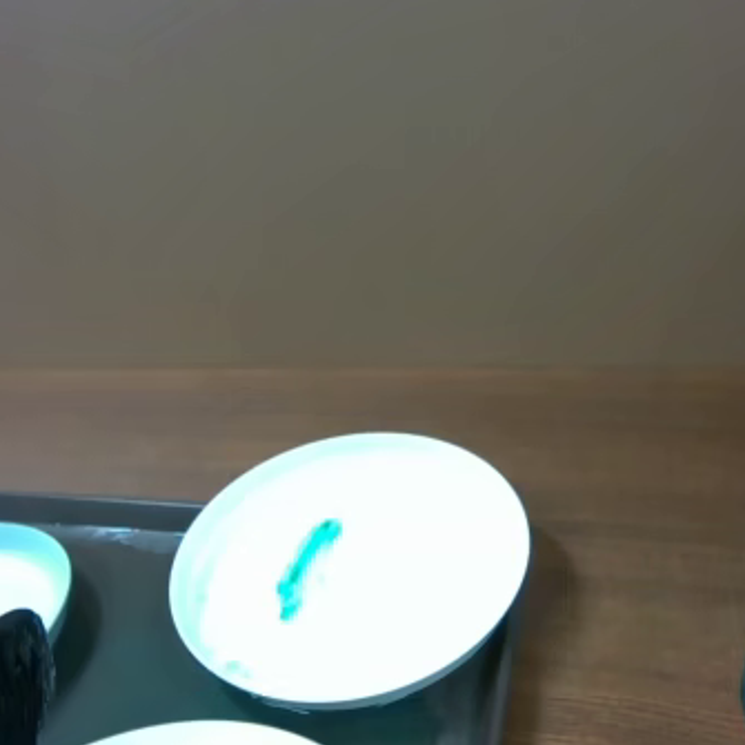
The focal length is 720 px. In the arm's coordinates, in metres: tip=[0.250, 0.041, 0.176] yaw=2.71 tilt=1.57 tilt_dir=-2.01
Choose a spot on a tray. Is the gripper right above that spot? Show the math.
Tray: at (416, 741)
Spot straight below the gripper: below the picture
Error right in the picture ~ -0.011 m
Error up in the picture ~ 0.135 m
Picture right, in the arm's axes = (cos(yaw), sin(yaw)) = (cos(2.71), sin(2.71)) = (-0.908, 0.418)
Picture up, in the arm's axes = (-sin(yaw), cos(yaw)) = (-0.418, -0.908)
Move = error right * picture right + error up * picture up = -0.011 * (-0.908, 0.418) + 0.135 * (-0.418, -0.908) = (-0.046, -0.127) m
Goal = tip + move = (0.250, 0.041) + (-0.046, -0.127) = (0.204, -0.086) m
Distance to move = sqrt((-0.046)**2 + (-0.127)**2) = 0.135 m
Lined up (within 0.02 m)? 0.135 >= 0.02, so no
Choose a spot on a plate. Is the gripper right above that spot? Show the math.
Plate: at (352, 561)
Spot straight below the gripper: below the picture
Error right in the picture ~ -0.042 m
Error up in the picture ~ 0.238 m
Picture right, in the arm's axes = (cos(yaw), sin(yaw)) = (cos(2.71), sin(2.71)) = (-0.908, 0.418)
Picture up, in the arm's axes = (-sin(yaw), cos(yaw)) = (-0.418, -0.908)
Move = error right * picture right + error up * picture up = -0.042 * (-0.908, 0.418) + 0.238 * (-0.418, -0.908) = (-0.061, -0.234) m
Goal = tip + move = (0.250, 0.041) + (-0.061, -0.234) = (0.189, -0.193) m
Distance to move = sqrt((-0.061)**2 + (-0.234)**2) = 0.242 m
Lined up (within 0.02 m)? 0.242 >= 0.02, so no
